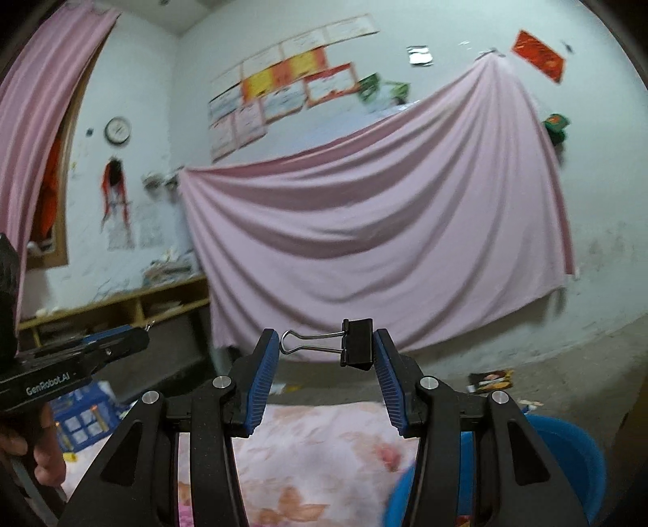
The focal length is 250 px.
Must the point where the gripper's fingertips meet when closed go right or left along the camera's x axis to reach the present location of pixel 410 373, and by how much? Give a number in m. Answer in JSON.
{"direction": "right", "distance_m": 0.033}

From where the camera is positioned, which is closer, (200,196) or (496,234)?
(496,234)

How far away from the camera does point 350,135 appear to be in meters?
0.962

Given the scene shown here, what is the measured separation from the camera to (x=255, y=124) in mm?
1172

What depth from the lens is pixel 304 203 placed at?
109.0 cm

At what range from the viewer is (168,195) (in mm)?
1428

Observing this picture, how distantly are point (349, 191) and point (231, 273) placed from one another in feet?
2.283

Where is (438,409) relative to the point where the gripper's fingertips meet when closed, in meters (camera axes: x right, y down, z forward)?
(0.035, 0.007, -0.067)

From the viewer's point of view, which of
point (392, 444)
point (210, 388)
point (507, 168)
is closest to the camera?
point (210, 388)

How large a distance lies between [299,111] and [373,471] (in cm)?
136.0

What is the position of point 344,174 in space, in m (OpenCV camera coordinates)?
(0.098, -0.407, 1.003)

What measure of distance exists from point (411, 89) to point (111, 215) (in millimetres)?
1694

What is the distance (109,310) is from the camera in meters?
0.862

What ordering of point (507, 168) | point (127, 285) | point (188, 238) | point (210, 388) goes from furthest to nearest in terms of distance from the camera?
point (188, 238)
point (127, 285)
point (507, 168)
point (210, 388)

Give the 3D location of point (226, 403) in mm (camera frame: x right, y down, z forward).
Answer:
(-32, 45, 71)

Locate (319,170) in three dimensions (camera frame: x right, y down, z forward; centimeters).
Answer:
(-0.7, -43.5, 103.1)

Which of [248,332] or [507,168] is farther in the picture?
[248,332]

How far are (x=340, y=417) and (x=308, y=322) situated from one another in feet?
2.612

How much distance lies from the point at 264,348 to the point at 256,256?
1114mm

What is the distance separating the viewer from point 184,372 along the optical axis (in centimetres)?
130.8

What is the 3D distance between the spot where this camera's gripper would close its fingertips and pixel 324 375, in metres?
1.223

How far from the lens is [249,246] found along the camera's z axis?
118.7 cm

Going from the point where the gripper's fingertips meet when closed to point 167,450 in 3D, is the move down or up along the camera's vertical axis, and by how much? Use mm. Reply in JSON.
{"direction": "down", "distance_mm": 19}

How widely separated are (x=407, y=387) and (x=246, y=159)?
4.539 feet

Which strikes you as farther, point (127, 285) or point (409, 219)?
point (127, 285)

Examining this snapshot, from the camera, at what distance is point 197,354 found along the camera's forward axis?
147.8 cm

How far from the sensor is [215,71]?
1227mm
